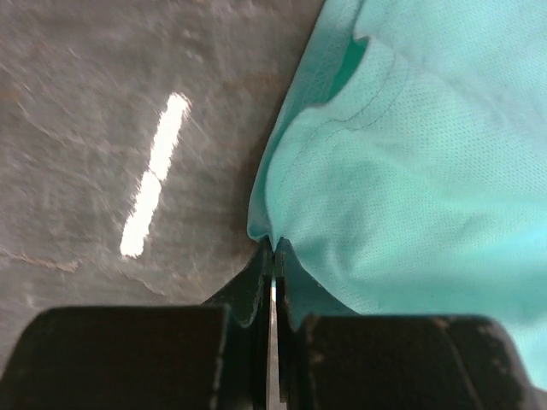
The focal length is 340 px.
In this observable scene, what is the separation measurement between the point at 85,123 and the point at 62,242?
2.04 inches

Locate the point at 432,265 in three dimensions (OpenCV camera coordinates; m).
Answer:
(0.073, 0.028, 0.159)

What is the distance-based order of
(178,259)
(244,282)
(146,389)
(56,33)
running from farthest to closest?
(178,259) → (56,33) → (244,282) → (146,389)

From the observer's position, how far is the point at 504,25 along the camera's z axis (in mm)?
136

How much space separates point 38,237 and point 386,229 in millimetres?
150

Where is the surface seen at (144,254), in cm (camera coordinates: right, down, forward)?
(-5.9, 2.1, 14.7)

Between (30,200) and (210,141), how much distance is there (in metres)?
0.077

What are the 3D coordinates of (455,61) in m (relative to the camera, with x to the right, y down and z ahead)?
(0.073, -0.060, 0.137)

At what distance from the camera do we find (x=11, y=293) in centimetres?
14.5

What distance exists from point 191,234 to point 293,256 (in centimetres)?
5.1

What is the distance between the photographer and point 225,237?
150 mm

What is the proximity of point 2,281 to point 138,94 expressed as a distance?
0.101m

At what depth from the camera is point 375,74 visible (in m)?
0.134

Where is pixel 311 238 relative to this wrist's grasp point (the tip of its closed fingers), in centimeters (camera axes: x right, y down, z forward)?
(1.7, -0.4, 0.2)

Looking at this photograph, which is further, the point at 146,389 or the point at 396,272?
the point at 396,272

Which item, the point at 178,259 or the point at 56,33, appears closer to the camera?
the point at 56,33

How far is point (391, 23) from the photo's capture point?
132mm

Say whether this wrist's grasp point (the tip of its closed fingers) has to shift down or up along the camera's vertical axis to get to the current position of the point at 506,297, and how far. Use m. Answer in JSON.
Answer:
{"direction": "down", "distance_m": 0.028}

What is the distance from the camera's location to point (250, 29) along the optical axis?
12.7cm

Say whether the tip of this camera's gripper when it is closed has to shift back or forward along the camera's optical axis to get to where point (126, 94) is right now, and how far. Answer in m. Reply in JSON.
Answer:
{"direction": "back", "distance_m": 0.021}

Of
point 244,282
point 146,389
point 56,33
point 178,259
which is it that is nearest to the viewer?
point 146,389

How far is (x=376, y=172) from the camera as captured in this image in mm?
145

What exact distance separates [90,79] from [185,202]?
0.191 feet

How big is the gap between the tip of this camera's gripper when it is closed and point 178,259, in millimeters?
43

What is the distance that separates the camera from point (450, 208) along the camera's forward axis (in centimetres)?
15.3

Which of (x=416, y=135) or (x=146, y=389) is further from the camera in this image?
(x=416, y=135)

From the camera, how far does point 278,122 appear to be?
0.447ft
